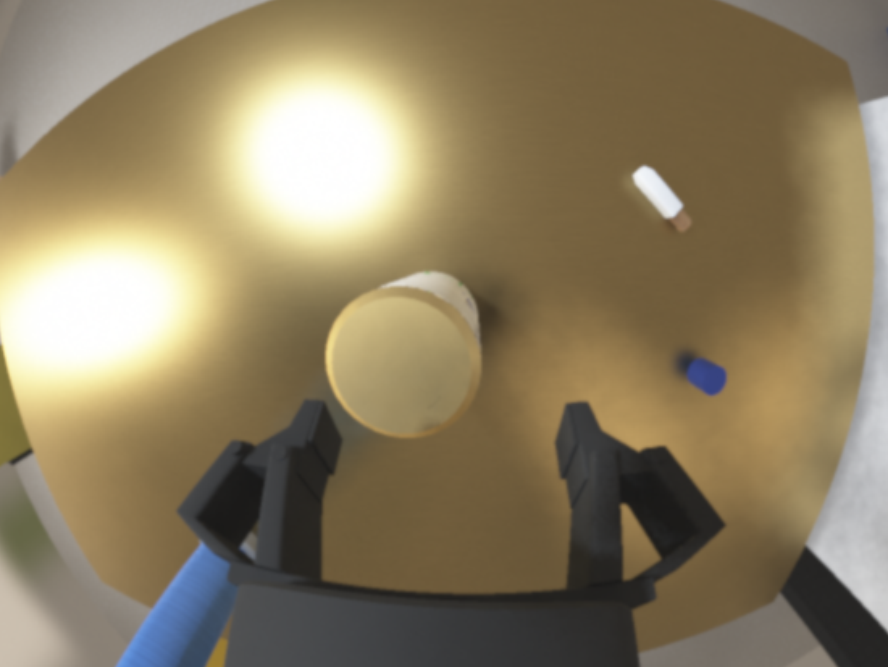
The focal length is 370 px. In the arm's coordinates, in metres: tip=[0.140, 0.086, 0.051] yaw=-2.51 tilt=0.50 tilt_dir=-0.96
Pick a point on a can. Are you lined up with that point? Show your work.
Can: pixel (407, 356)
Spot straight below the gripper: (451, 380)
Gap right in the picture: about -0.017 m
Gap up in the picture: about 0.010 m
Picture right, in the arm's axes = (cos(yaw), sin(yaw)) = (cos(-2.51), sin(-2.51)) = (-0.807, -0.590)
Picture up, in the arm's axes = (-sin(yaw), cos(yaw)) = (0.590, -0.807)
Move = gap right * picture right + gap up * picture up = -0.017 * (-0.807, -0.590) + 0.010 * (0.590, -0.807) = (0.020, 0.002) m
New position = tip + move = (0.140, 0.086) + (0.020, 0.002) = (0.160, 0.088) m
Distance to move = sqrt(0.020^2 + 0.002^2) = 0.02010 m
Lined up (within 0.02 m)? 0.02010 >= 0.02, so no
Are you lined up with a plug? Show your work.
Plug: pixel (662, 197)
Spot straight below the gripper: (451, 380)
Gap right in the picture: about 0.145 m
Gap up in the picture: about 0.096 m
Picture right, in the arm's axes = (cos(yaw), sin(yaw)) = (cos(-2.51), sin(-2.51)) = (-0.807, -0.590)
Picture up, in the arm's axes = (-sin(yaw), cos(yaw)) = (0.590, -0.807)
Move = gap right * picture right + gap up * picture up = 0.145 * (-0.807, -0.590) + 0.096 * (0.590, -0.807) = (-0.060, -0.163) m
New position = tip + move = (0.140, 0.086) + (-0.060, -0.163) = (0.080, -0.077) m
Distance to move = sqrt((-0.060)^2 + (-0.163)^2) = 0.174 m
Lined up (within 0.02 m)? 0.174 >= 0.02, so no
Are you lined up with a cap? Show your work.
Cap: pixel (707, 377)
Spot straight below the gripper: (451, 380)
Gap right in the picture: about 0.192 m
Gap up in the picture: about -0.038 m
Picture right, in the arm's axes = (cos(yaw), sin(yaw)) = (cos(-2.51), sin(-2.51)) = (-0.807, -0.590)
Picture up, in the arm's axes = (-sin(yaw), cos(yaw)) = (0.590, -0.807)
Move = gap right * picture right + gap up * picture up = 0.192 * (-0.807, -0.590) + (-0.038) * (0.590, -0.807) = (-0.177, -0.083) m
New position = tip + move = (0.140, 0.086) + (-0.177, -0.083) = (-0.037, 0.003) m
Distance to move = sqrt((-0.177)^2 + (-0.083)^2) = 0.195 m
Lined up (within 0.02 m)? 0.195 >= 0.02, so no
